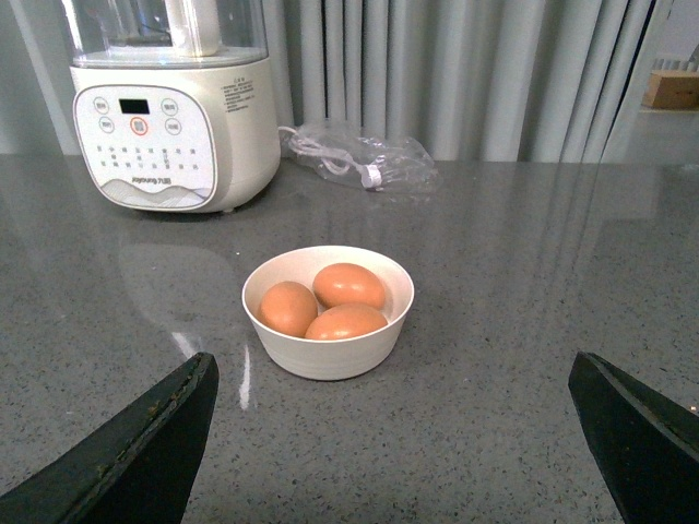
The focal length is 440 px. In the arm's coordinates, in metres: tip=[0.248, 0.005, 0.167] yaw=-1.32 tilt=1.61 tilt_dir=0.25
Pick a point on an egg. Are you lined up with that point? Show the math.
Egg: at (347, 321)
Where the gripper would land if it went straight down: below the image
Error right in the image: about -0.012 m
Error up in the image: about 0.150 m
Image right, in the arm's axes = (cos(yaw), sin(yaw)) = (cos(-1.32), sin(-1.32)) = (0.248, -0.969)
Image up, in the arm's axes = (-sin(yaw), cos(yaw)) = (0.969, 0.248)
Move = error right * image right + error up * image up = -0.012 * (0.248, -0.969) + 0.150 * (0.969, 0.248) = (0.142, 0.049) m
New position = tip + move = (0.248, 0.005) + (0.142, 0.049) = (0.390, 0.054) m
Length of the move = sqrt(0.142^2 + 0.049^2) = 0.150 m
Lined up (within 0.02 m)? 0.150 >= 0.02, so no
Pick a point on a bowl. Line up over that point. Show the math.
Bowl: at (351, 357)
Where the gripper would land if it went straight down: below the image
Error right in the image: about -0.010 m
Error up in the image: about 0.134 m
Image right, in the arm's axes = (cos(yaw), sin(yaw)) = (cos(-1.32), sin(-1.32)) = (0.248, -0.969)
Image up, in the arm's axes = (-sin(yaw), cos(yaw)) = (0.969, 0.248)
Move = error right * image right + error up * image up = -0.010 * (0.248, -0.969) + 0.134 * (0.969, 0.248) = (0.127, 0.043) m
New position = tip + move = (0.248, 0.005) + (0.127, 0.043) = (0.375, 0.048) m
Length of the move = sqrt(0.127^2 + 0.043^2) = 0.134 m
Already lined up (within 0.02 m)? 0.134 >= 0.02, so no
